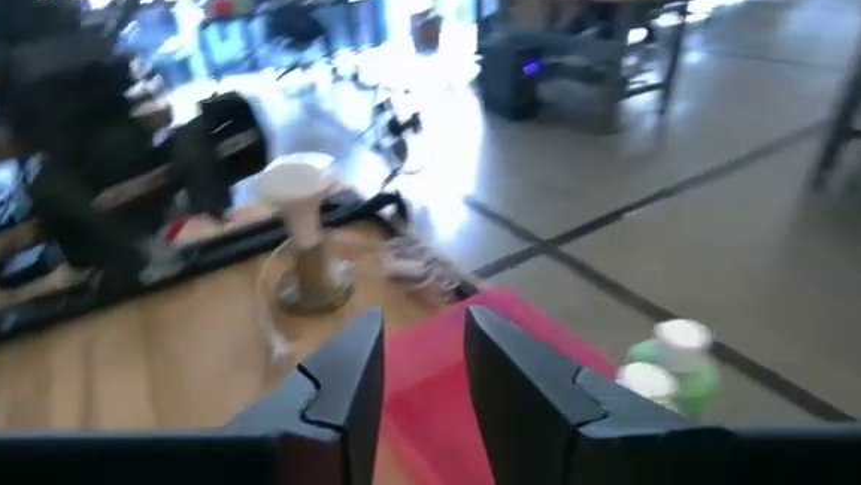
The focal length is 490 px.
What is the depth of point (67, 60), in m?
0.263
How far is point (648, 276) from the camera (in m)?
1.935
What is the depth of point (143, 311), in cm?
62.9
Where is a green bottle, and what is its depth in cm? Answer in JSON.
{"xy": [675, 349], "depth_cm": 28.8}
